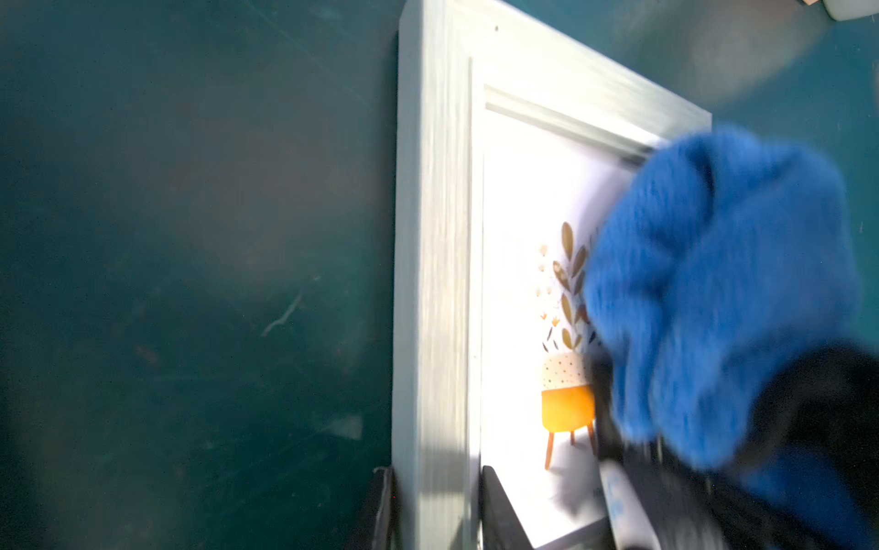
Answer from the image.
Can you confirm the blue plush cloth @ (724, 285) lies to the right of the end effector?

yes

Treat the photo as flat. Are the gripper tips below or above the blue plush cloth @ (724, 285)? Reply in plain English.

In the photo, the gripper tips are below the blue plush cloth @ (724, 285).

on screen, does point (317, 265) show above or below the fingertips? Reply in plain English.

In the 2D image, point (317, 265) is above the fingertips.

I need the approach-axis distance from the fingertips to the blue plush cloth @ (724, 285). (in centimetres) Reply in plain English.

Looking down the gripper's axis, the fingertips are behind the blue plush cloth @ (724, 285) by 1.5 cm.

